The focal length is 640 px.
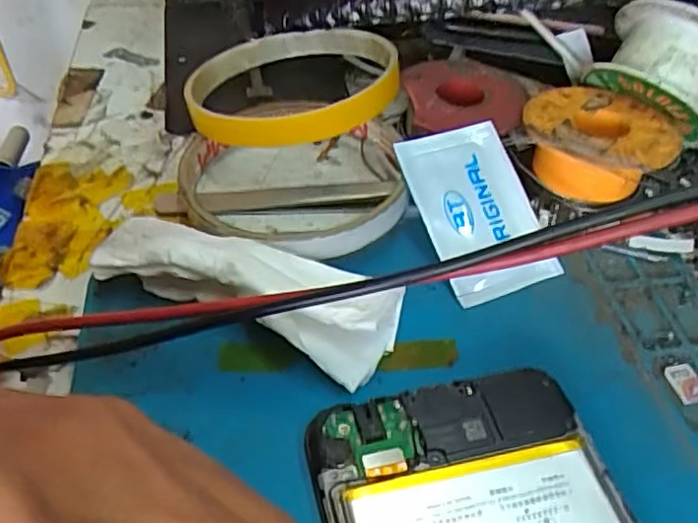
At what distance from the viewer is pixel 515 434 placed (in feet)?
0.535

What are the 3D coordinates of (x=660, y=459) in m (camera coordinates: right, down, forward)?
(0.081, 0.052, 0.167)

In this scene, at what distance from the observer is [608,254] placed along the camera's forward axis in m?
0.223

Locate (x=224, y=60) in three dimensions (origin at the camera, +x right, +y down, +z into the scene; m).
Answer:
(-0.053, -0.084, 0.273)

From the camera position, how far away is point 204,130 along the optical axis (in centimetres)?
23.9

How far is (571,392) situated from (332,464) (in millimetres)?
70

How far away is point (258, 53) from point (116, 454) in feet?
0.707

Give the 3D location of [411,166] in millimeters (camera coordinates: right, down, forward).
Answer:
(21, -32, 219)

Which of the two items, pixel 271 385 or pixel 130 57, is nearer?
pixel 271 385

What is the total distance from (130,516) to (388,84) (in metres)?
0.175

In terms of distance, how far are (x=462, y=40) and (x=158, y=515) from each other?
0.784 ft

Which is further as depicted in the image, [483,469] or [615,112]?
[615,112]

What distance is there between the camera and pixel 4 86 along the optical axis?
56.99 inches

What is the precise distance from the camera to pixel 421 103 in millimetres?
242

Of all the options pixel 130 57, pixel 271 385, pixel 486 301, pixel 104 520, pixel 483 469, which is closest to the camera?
pixel 104 520

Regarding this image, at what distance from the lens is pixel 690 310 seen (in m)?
0.207

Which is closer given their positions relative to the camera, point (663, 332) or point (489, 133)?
point (663, 332)

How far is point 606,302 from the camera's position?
0.678 ft

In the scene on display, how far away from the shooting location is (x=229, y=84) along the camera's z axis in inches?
10.90

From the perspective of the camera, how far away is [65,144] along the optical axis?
0.259m

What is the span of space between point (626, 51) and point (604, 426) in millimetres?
146

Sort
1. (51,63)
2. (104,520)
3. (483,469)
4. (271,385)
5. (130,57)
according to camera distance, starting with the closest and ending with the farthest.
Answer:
(104,520), (483,469), (271,385), (130,57), (51,63)

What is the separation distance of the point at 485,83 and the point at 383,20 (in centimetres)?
5.3
